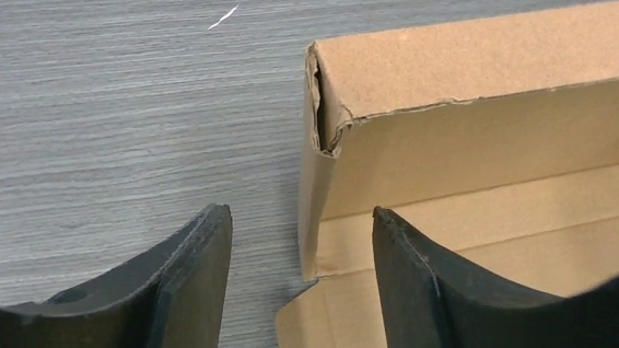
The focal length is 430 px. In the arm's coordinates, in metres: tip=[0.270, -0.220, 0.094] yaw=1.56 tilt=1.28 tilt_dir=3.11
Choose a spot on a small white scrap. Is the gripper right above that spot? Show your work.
Small white scrap: pixel (234, 9)
Where the gripper would land: (293, 262)
Error right in the image ≈ -0.040 m
Error up in the image ≈ 0.160 m
Image right, in the arm's axes = (cos(yaw), sin(yaw)) = (cos(1.56), sin(1.56)) = (0.011, 1.000)
Image up, in the arm's axes = (-sin(yaw), cos(yaw)) = (-1.000, 0.011)
Move = error right · image right + error up · image up = -0.040 · (0.011, 1.000) + 0.160 · (-1.000, 0.011) = (-0.160, -0.038) m
Goal = tip + move = (0.270, -0.220) + (-0.160, -0.038) = (0.110, -0.258) m
Length of the move = √((-0.160)² + (-0.038)²) = 0.164 m
Lined up (within 0.02 m)? 0.164 ≥ 0.02, so no
